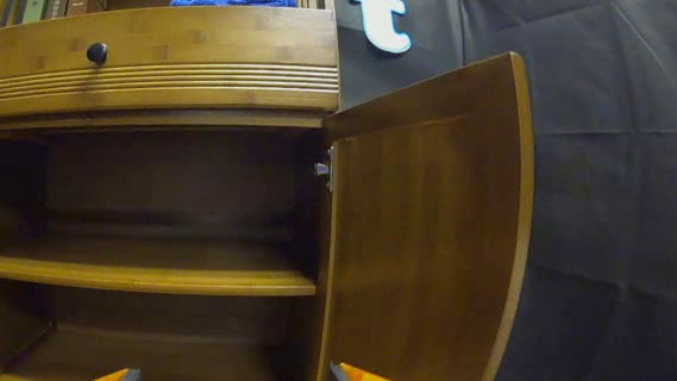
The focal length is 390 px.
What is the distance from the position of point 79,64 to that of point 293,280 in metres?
0.410

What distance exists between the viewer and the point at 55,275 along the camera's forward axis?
0.374 metres

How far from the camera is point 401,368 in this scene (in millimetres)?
270

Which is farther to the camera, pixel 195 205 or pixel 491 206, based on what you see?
pixel 195 205

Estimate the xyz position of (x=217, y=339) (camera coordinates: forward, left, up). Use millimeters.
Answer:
(782, 261, -392)

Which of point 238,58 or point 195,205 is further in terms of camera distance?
point 195,205

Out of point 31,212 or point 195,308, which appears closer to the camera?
point 31,212

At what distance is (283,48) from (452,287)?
0.349 m

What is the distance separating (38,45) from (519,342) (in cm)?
132.3

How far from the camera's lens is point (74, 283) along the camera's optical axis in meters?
0.376

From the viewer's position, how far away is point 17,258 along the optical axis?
1.342ft

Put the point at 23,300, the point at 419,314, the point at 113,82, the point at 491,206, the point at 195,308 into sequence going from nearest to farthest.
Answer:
the point at 491,206 < the point at 419,314 < the point at 113,82 < the point at 23,300 < the point at 195,308

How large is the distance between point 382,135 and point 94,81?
0.323m

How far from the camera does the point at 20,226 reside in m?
0.531

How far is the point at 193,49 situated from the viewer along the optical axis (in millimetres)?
391

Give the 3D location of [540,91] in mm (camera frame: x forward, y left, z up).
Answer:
(990, -620, 323)

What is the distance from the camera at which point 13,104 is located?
31.8cm

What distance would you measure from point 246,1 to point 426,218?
442mm

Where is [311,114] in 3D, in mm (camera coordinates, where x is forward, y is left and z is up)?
(449, 30, 102)

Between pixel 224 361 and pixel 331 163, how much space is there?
1.780 ft

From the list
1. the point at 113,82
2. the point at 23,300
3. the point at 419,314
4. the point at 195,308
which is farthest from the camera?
the point at 195,308

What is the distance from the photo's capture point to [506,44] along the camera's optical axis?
110.8 centimetres

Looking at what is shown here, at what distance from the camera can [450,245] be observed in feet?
0.780
